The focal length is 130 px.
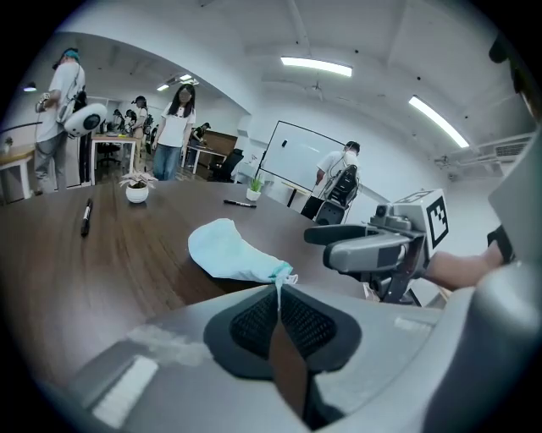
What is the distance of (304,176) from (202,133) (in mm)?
3613

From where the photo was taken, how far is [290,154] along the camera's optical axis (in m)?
1.883

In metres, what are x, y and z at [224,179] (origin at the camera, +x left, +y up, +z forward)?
(1.356, 1.099, 3.190)

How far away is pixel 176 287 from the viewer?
14.3cm

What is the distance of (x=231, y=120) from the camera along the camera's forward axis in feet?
9.965

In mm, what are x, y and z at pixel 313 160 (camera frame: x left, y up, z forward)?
(-581, 929, 1808)

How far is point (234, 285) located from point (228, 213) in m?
0.258

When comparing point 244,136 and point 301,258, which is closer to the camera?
point 301,258

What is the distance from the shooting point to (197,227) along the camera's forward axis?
27.8 centimetres

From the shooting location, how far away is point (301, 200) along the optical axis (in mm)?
3029

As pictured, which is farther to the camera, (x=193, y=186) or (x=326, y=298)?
(x=193, y=186)

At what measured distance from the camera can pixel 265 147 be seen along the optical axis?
2988 mm

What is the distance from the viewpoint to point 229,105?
9.478 ft

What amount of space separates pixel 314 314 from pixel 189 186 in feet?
1.892

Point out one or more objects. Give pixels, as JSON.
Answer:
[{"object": "pouch", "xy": [230, 250]}]

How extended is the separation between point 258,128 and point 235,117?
2.975ft

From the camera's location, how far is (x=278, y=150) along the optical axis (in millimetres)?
1926

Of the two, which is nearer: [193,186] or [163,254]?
[163,254]
